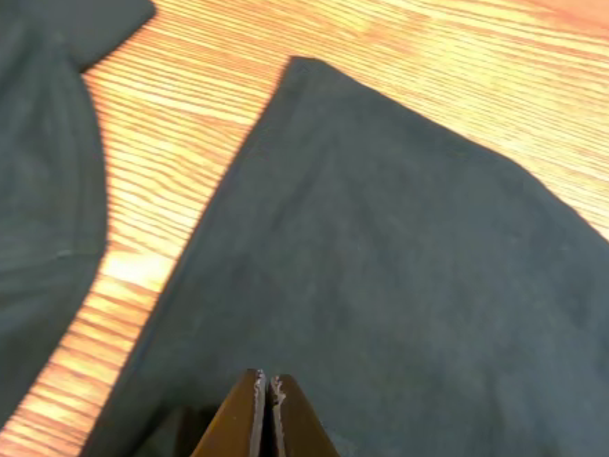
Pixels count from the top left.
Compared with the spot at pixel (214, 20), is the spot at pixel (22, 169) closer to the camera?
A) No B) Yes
B
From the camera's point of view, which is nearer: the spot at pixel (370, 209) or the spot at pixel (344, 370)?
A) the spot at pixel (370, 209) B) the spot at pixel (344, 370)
B
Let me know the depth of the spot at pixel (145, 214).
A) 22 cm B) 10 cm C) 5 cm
A
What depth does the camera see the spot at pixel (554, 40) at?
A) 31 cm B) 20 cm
A
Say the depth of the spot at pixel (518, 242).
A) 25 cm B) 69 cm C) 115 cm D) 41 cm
A
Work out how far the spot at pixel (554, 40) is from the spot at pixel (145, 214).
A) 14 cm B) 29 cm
B
